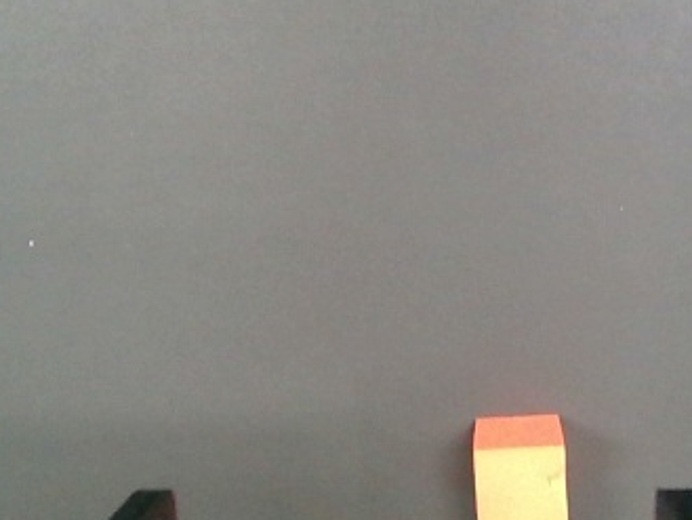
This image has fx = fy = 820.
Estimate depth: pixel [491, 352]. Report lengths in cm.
58.9 cm

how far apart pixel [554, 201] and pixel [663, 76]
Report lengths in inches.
4.5 in

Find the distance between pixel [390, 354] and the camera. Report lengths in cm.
60.3 cm

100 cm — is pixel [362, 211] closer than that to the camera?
Yes

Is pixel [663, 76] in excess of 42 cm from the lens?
Yes

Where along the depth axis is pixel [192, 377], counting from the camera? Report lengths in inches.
24.9 in

